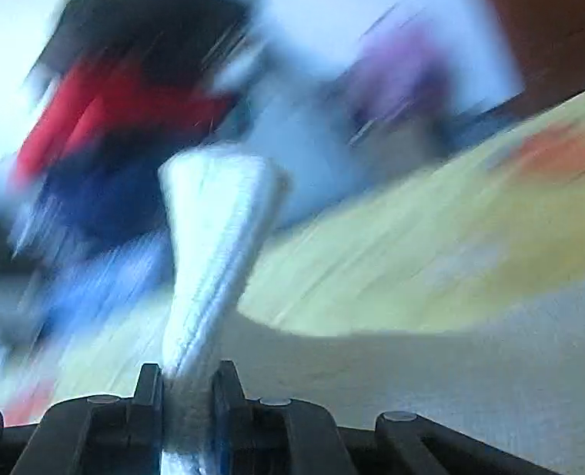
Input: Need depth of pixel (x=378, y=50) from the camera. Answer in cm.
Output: That's 181.4cm.
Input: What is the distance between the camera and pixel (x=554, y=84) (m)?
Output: Pixel (x=554, y=84) sits about 2.003m away.
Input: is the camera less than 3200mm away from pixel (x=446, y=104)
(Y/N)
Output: Y
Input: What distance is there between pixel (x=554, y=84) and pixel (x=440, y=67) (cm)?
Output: Roughly 53.0cm.
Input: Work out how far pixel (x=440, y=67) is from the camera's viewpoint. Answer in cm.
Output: Looks like 186.3cm.
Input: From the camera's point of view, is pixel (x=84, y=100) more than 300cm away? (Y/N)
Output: N
